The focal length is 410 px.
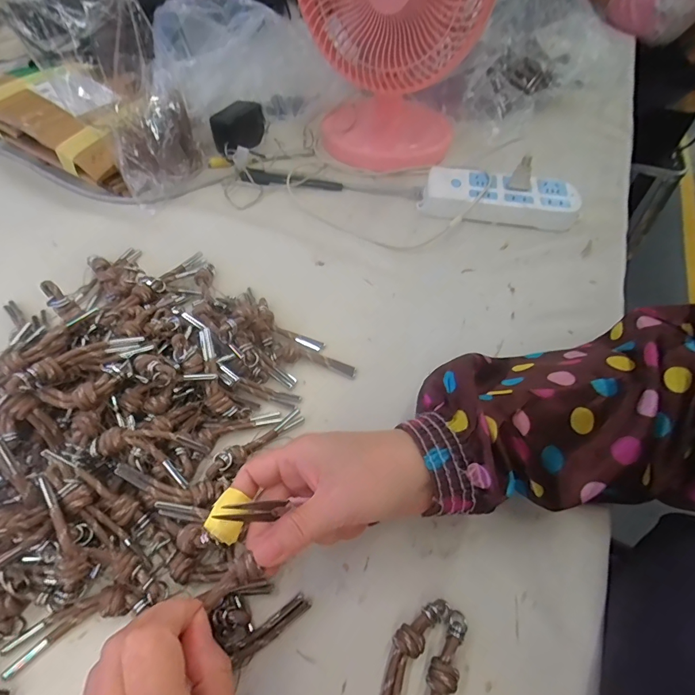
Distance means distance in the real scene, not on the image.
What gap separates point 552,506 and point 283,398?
8.23 inches

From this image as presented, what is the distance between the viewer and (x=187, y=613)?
182mm

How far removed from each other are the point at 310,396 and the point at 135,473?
13.9 centimetres

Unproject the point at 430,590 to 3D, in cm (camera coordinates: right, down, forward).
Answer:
(5.3, 15.5, 25.9)

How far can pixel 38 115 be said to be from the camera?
46.7 cm

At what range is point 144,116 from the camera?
1.528 ft

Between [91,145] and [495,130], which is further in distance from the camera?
[495,130]

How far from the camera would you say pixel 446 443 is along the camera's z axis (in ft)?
0.761

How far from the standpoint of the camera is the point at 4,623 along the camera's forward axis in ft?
0.771

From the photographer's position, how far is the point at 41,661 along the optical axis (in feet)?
0.758

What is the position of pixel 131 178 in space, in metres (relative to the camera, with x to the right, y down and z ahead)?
(-0.250, -0.196, 0.468)

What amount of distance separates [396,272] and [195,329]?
21.2 centimetres

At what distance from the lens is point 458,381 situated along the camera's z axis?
0.255m

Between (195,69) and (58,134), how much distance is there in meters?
0.180

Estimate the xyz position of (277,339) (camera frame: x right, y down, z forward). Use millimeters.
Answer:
(-64, -8, 373)

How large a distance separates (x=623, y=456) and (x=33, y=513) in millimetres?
359

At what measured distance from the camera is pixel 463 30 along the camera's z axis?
1.521ft

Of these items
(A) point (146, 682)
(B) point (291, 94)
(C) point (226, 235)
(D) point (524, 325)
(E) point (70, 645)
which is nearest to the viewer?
(A) point (146, 682)

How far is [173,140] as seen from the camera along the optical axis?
49.7 cm

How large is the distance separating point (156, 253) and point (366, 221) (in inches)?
9.58

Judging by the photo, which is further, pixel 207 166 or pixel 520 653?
pixel 207 166

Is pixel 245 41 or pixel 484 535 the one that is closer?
pixel 484 535

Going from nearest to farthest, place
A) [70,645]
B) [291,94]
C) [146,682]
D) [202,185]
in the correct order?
1. [146,682]
2. [70,645]
3. [202,185]
4. [291,94]
